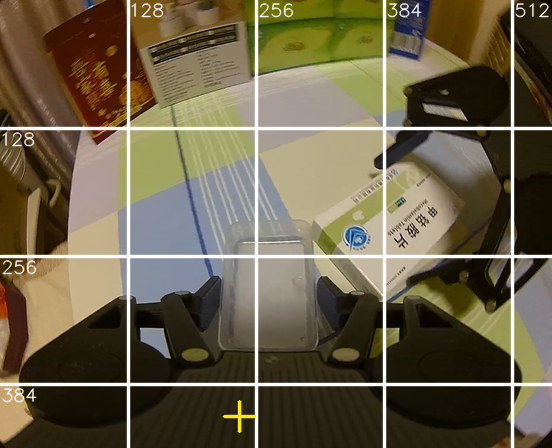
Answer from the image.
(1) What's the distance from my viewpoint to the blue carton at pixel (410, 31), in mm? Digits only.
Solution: 299
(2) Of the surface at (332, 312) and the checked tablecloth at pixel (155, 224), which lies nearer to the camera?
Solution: surface at (332, 312)
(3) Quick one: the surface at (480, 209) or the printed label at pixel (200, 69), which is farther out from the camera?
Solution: printed label at pixel (200, 69)
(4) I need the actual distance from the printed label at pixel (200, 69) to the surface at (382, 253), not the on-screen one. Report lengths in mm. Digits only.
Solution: 261
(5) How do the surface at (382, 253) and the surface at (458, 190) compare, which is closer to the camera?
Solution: surface at (382, 253)
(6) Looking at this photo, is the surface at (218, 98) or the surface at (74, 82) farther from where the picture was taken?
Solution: surface at (218, 98)
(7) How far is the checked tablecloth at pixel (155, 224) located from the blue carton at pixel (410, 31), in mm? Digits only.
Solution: 470
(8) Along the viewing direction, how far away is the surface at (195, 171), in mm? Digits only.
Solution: 220
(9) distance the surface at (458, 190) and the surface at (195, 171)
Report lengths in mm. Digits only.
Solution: 246
